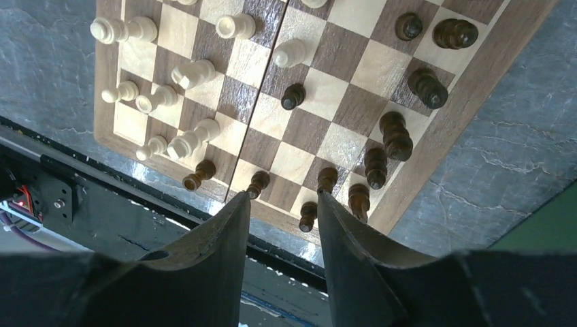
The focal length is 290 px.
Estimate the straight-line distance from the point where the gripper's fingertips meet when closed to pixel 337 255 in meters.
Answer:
0.06

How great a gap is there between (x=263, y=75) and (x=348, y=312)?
17.8cm

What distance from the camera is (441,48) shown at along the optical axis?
18.1cm

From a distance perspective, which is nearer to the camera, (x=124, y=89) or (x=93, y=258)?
(x=93, y=258)

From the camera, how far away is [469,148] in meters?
0.23

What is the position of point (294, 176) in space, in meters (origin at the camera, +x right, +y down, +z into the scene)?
(0.006, 0.010, 0.246)

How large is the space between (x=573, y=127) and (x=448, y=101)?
9.6 centimetres

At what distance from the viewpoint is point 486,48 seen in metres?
0.18

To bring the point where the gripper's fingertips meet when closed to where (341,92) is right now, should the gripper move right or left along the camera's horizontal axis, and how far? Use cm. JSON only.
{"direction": "right", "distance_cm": 4.0}

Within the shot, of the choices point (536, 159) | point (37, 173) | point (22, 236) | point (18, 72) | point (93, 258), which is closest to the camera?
point (93, 258)

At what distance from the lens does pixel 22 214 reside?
388 mm

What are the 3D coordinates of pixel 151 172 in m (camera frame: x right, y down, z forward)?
(-0.147, 0.009, 0.316)

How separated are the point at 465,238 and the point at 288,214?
160 mm

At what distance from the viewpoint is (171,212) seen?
13.70 inches

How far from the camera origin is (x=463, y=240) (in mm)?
263

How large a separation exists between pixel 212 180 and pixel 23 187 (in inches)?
10.87

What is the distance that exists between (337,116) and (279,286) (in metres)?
0.22

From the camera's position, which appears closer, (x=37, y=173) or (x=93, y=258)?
(x=93, y=258)

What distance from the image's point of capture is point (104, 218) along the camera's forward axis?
362 mm

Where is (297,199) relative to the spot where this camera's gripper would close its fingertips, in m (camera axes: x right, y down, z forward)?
(0.011, 0.013, 0.106)

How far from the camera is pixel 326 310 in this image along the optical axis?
0.34 meters

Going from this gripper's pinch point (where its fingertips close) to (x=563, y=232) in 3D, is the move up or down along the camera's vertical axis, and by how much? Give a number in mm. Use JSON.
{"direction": "down", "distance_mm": 31}

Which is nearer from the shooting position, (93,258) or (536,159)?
(93,258)

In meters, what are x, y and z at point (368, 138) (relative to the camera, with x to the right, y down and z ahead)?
(0.060, -0.019, 0.218)

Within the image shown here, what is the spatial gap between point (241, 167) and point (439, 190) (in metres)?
0.17

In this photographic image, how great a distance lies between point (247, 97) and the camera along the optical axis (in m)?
0.23

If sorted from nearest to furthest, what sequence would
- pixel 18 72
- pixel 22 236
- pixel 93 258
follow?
pixel 93 258
pixel 18 72
pixel 22 236
